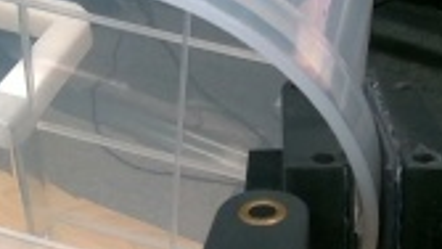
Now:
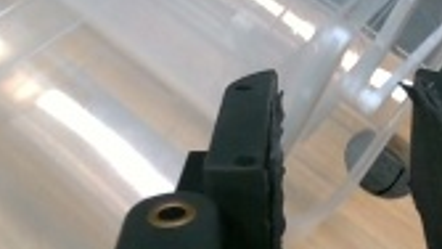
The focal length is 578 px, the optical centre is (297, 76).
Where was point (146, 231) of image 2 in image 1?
on the gripper
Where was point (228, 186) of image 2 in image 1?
on the gripper
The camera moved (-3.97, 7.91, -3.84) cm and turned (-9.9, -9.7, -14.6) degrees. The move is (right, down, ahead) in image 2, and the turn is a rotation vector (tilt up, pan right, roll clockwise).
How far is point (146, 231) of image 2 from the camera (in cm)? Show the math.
Same point in image 1: it moves with the camera, so can't triangulate
Depth by eye ~ 6.5 cm
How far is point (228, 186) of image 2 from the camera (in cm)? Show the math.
Same point in image 1: it moves with the camera, so can't triangulate
Depth by eye ~ 7.3 cm
